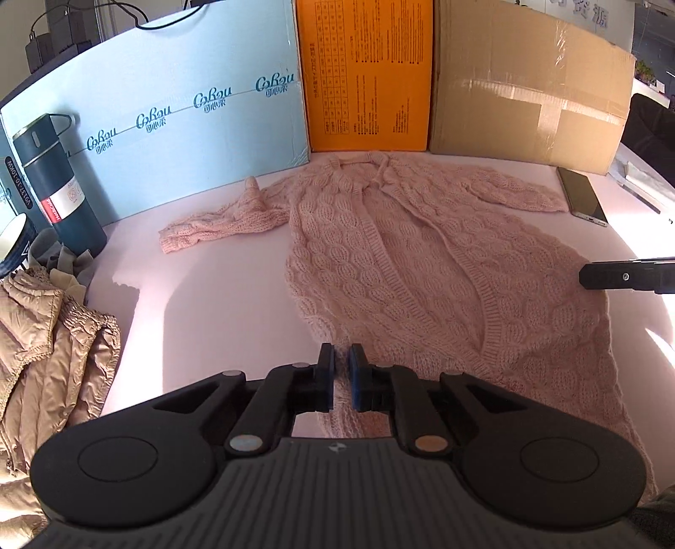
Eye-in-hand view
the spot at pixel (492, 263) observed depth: 29 cm
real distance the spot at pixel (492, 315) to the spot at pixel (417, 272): 8 cm
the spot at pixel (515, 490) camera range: 4 cm
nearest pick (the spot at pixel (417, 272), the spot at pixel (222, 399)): the spot at pixel (222, 399)
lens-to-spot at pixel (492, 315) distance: 24 cm
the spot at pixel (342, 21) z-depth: 35 cm
